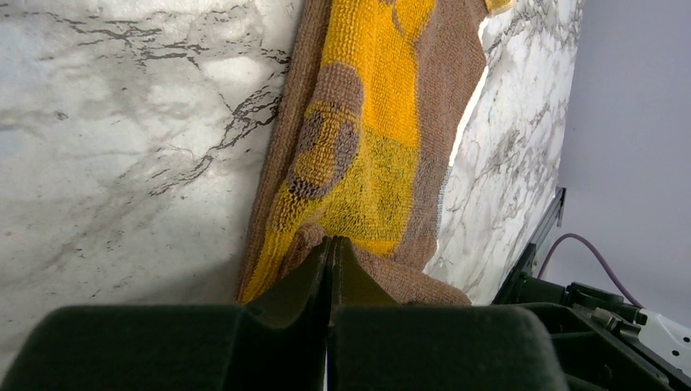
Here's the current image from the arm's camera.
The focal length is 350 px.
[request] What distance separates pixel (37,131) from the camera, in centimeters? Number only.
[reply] 7.8
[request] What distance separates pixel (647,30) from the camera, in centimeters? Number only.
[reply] 52.9
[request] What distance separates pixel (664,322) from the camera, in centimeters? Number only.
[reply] 39.3
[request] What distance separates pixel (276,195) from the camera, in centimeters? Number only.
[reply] 12.3
